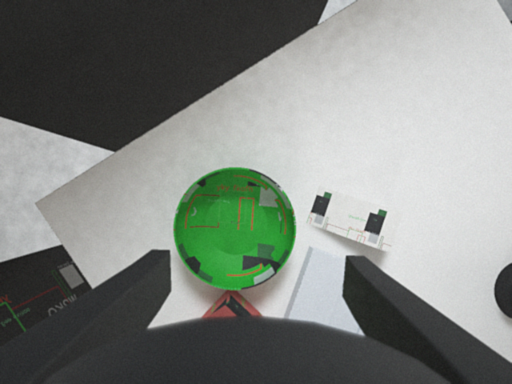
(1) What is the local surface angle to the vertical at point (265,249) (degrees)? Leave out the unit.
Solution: 55
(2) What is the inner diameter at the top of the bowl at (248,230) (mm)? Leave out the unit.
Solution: 145
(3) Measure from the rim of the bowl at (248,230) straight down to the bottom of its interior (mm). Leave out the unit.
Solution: 47
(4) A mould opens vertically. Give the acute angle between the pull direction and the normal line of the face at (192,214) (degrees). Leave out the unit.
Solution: 45
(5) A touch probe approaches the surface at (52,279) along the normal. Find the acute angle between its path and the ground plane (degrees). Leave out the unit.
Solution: 0
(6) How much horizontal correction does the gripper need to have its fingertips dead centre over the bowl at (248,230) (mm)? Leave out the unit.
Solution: 17
